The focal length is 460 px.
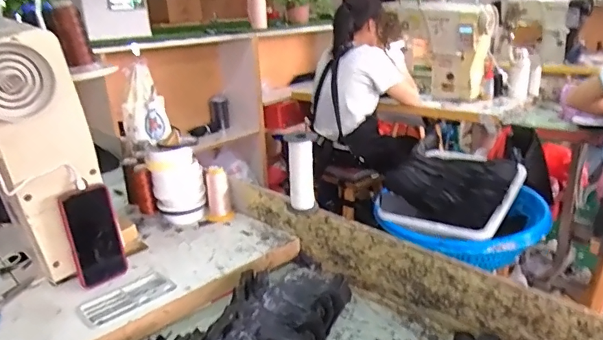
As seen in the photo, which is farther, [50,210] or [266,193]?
[266,193]

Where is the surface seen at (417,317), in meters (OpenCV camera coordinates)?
(0.183, 0.234, 0.729)

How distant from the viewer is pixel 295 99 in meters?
2.552

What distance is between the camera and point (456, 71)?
201.8 centimetres

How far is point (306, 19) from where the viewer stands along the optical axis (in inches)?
102.32

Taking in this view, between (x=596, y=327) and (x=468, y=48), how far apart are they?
1.604 m

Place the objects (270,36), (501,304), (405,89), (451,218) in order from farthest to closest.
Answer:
(270,36) → (405,89) → (451,218) → (501,304)

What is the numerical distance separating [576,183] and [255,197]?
1.599m

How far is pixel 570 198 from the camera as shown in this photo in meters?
1.958

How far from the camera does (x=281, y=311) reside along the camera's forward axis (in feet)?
2.213

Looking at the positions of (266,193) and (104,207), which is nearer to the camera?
(104,207)

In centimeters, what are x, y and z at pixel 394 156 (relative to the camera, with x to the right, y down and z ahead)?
(43.8, -6.3, 216.6)

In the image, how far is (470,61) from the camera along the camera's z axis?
1.961 meters

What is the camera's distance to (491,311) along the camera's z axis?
0.633m

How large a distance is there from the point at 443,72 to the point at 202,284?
1.631 metres

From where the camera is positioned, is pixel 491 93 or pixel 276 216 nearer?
pixel 276 216

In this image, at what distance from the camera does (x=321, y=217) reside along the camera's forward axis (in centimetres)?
84.6

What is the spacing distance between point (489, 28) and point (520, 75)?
29.6 cm

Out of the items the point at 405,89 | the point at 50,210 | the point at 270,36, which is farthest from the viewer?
the point at 270,36

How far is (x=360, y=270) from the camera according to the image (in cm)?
80.9

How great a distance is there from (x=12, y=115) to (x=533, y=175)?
1672 millimetres

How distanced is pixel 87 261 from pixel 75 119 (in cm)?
24.8

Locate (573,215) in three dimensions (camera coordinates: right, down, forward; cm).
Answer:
(118.6, 19.9, 200.5)
